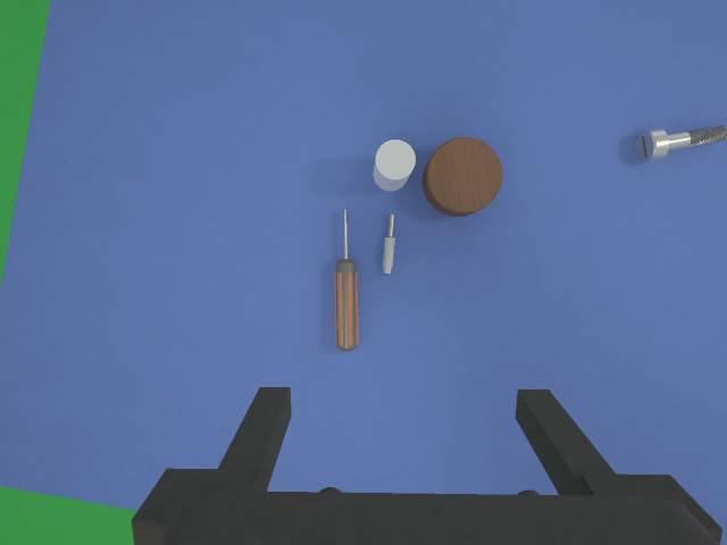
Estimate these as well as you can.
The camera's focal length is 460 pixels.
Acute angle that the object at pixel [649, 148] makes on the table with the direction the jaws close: 11°
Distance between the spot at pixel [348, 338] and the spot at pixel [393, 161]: 128 mm
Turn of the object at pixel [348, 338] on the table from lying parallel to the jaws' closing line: 89°
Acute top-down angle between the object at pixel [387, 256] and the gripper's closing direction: 85°
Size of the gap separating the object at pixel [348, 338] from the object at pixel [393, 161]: 30 mm
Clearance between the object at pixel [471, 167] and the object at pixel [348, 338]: 59 mm
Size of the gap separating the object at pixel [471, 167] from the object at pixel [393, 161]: 11 mm
